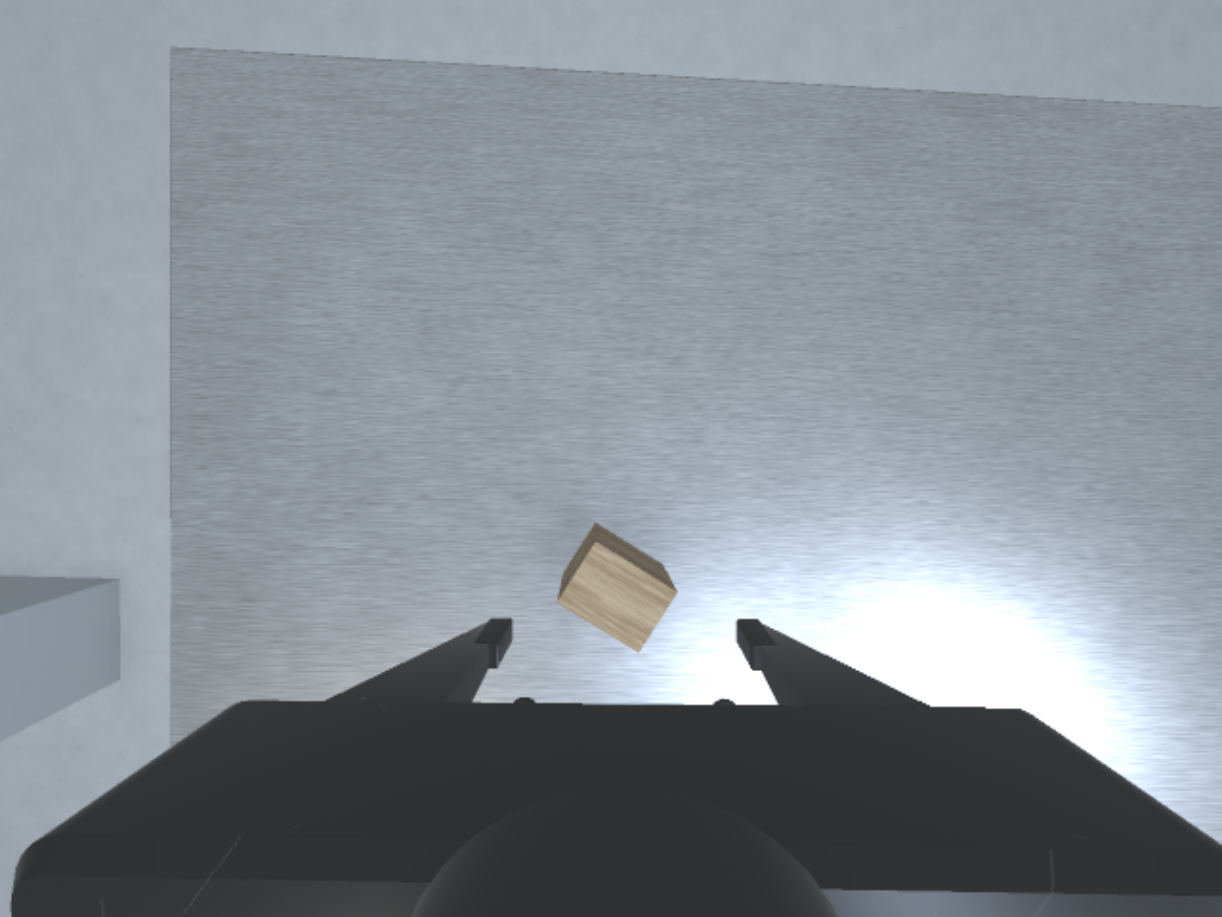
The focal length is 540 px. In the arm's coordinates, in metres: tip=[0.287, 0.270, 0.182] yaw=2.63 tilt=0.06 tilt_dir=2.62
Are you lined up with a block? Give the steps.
Block: pixel (615, 587)
Spot straight below the gripper: (608, 527)
Error right in the image: about 0.002 m
Error up in the image: about -0.020 m
Image right, in the arm's axes = (cos(yaw), sin(yaw)) = (cos(2.63), sin(2.63)) = (-0.872, 0.490)
Image up, in the arm's axes = (-sin(yaw), cos(yaw)) = (-0.490, -0.872)
Move = error right * image right + error up * image up = 0.002 * (-0.872, 0.490) + (-0.020) * (-0.490, -0.872) = (0.008, 0.018) m
Goal = tip + move = (0.287, 0.270) + (0.008, 0.018) = (0.295, 0.288) m
Length of the move = sqrt(0.008^2 + 0.018^2) = 0.01970 m
Lined up (within 0.02 m)? 0.01970 < 0.02, so yes
